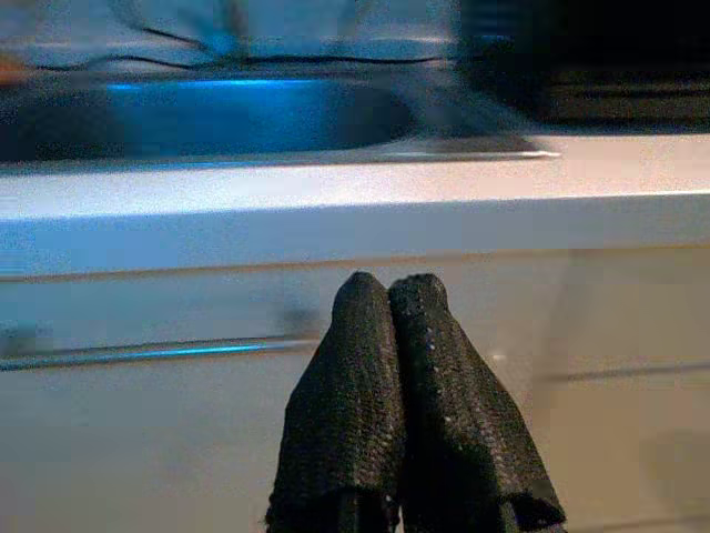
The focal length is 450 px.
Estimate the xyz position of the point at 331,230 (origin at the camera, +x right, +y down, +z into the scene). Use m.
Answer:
(-0.014, -0.017, 0.247)

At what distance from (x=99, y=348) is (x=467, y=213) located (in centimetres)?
23.8

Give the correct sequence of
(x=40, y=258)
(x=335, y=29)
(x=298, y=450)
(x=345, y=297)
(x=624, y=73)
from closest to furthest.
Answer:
1. (x=298, y=450)
2. (x=345, y=297)
3. (x=40, y=258)
4. (x=624, y=73)
5. (x=335, y=29)

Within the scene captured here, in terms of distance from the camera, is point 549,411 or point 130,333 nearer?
point 130,333

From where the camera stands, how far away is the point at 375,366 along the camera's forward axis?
6.6 cm

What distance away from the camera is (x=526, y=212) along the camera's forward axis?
251 millimetres

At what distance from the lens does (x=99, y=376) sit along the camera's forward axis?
291mm

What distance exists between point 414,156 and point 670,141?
0.602ft

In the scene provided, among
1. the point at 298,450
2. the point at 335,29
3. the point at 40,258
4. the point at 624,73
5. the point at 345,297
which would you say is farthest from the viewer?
the point at 335,29

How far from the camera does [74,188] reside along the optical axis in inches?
10.30

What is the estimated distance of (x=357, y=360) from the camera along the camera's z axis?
66 mm

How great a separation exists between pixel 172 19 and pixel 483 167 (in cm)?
55.9

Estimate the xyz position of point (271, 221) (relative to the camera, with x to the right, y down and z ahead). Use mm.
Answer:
(-46, -21, 241)

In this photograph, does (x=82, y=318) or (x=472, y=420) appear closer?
(x=472, y=420)

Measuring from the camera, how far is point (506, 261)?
27.3 cm

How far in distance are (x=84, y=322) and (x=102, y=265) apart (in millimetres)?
49

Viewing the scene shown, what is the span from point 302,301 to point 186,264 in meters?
0.070

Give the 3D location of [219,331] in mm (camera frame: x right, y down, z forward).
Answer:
(-86, 44, 280)

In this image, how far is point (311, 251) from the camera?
252mm

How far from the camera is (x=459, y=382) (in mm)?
66

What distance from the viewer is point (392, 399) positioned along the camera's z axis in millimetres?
62

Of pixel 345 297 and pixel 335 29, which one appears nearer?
pixel 345 297

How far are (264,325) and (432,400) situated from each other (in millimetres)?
229
